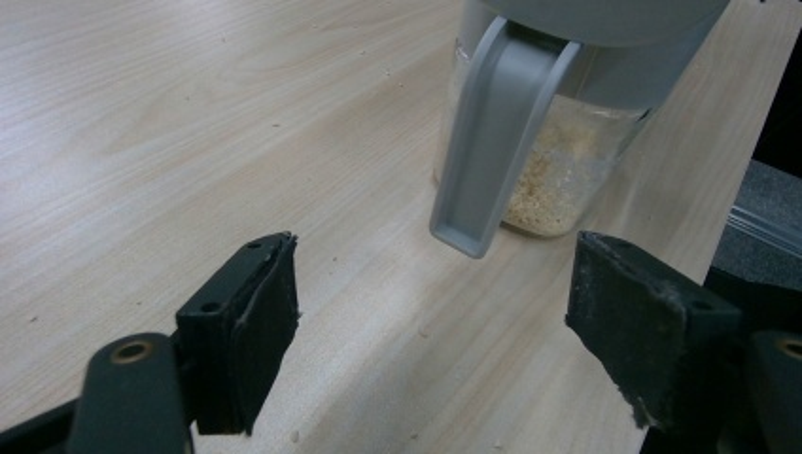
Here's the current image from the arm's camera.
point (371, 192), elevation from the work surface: 0.000 meters.
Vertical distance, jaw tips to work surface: 0.045 meters.
